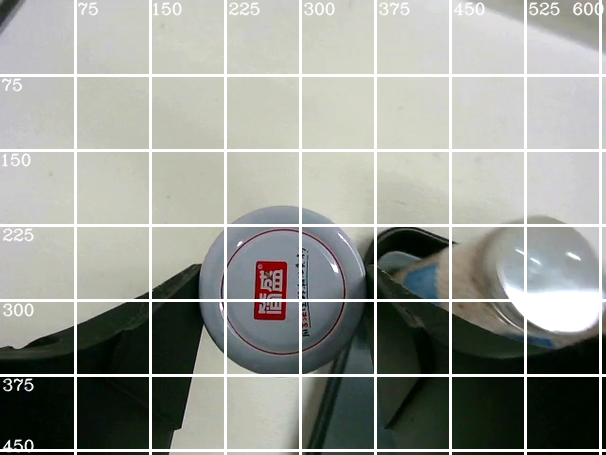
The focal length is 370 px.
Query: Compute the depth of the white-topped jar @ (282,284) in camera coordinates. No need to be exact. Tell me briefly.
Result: Somewhere near 13cm.
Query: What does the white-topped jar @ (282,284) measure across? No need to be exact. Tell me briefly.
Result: Around 6cm, I'd say.
